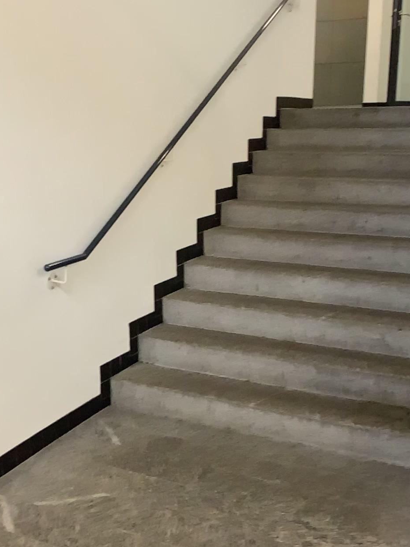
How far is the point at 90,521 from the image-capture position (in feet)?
8.89

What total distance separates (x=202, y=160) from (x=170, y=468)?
2304mm

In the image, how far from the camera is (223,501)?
113 inches

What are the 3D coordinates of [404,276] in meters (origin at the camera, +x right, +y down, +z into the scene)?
(1.15, 0.02, 4.11)

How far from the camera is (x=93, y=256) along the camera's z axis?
141 inches

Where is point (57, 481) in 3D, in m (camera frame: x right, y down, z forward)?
(-0.64, 0.90, 3.01)

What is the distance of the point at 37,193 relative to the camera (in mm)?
3135

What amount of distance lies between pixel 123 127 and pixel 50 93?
65cm

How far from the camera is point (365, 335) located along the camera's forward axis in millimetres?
3781

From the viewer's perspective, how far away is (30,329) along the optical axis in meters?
3.18

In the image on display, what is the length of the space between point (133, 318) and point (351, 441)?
1460 millimetres

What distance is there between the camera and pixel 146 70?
3.92 m

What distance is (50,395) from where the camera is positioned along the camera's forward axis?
3395 millimetres

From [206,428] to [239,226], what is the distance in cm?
165

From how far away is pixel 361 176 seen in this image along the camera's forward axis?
5062 millimetres

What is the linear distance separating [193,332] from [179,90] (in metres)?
1.48

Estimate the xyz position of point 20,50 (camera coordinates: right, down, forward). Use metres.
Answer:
(-0.77, -0.93, 2.95)

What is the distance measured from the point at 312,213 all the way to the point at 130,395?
181 centimetres
